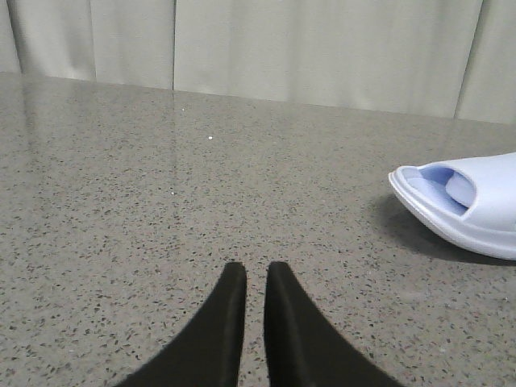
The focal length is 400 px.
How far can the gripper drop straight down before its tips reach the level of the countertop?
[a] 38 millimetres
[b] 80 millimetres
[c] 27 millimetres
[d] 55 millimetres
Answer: b
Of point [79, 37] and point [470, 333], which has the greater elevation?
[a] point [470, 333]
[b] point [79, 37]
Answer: b
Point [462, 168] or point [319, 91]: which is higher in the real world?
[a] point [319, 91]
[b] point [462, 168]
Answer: b
